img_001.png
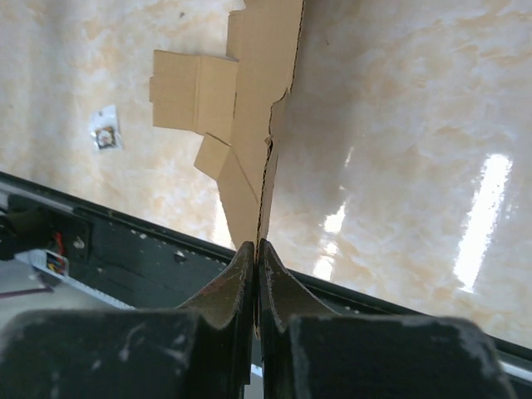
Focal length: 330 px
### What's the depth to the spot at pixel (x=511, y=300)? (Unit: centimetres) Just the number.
29.2

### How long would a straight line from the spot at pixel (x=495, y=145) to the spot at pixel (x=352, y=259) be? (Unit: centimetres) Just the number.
16.7

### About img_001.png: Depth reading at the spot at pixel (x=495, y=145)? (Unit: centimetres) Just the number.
28.0

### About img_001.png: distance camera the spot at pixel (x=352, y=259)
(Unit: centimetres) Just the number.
34.4

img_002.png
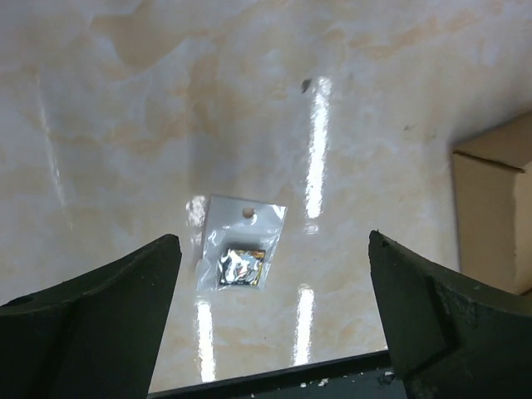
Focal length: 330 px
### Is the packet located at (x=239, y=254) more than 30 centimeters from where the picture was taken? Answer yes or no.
no

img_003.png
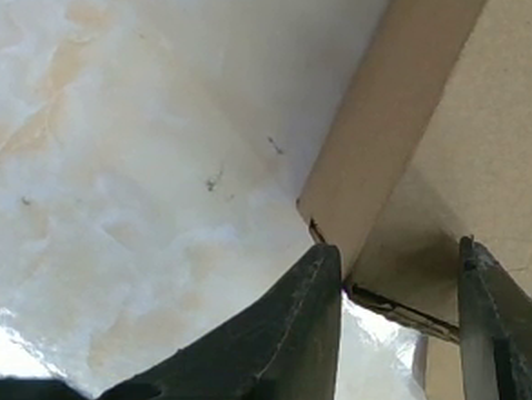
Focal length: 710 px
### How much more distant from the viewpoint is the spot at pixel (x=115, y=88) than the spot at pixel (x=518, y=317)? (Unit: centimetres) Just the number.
12.6

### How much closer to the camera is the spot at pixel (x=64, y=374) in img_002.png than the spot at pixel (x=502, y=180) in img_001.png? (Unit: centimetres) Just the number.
21.2

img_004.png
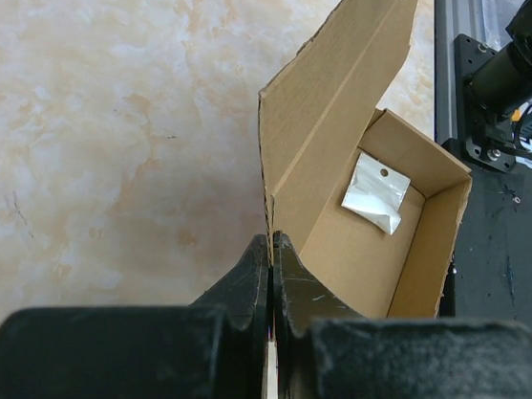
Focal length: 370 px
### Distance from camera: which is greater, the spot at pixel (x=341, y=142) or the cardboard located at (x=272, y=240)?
spot at pixel (x=341, y=142)

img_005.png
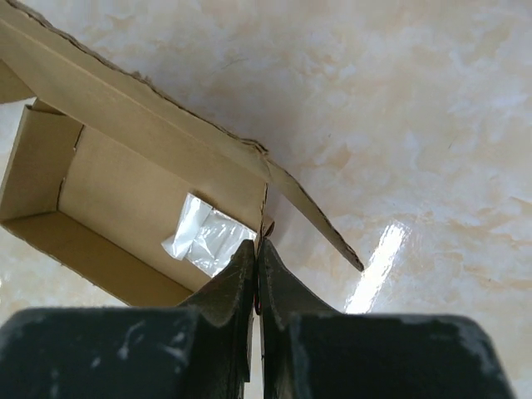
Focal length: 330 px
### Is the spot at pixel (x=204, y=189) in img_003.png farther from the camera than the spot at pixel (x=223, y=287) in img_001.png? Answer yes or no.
yes

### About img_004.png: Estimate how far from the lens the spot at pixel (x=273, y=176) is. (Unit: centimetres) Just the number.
13.4

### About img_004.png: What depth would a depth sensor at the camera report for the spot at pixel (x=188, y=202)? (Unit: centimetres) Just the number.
26.9

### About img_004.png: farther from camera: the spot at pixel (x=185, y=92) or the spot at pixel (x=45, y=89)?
spot at pixel (x=185, y=92)

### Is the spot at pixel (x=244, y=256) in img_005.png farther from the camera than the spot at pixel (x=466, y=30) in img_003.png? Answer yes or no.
no

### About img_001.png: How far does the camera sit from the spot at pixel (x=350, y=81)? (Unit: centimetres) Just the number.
31.9

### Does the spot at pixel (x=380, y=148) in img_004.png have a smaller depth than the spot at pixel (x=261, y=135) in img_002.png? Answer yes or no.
no

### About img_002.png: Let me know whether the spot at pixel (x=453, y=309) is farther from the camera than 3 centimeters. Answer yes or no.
yes

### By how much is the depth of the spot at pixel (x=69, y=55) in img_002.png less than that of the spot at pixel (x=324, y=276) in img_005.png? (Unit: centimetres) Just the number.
9.7

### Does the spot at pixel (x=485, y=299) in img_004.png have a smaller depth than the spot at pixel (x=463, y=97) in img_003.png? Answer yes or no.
no

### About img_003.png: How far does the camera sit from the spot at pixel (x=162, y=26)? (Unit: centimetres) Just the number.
22.1

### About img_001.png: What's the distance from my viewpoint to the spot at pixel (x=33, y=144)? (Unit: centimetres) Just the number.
52.1

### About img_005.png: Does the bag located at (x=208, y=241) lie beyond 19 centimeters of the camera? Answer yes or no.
yes

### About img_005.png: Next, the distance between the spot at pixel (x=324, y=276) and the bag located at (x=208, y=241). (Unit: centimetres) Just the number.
9.5

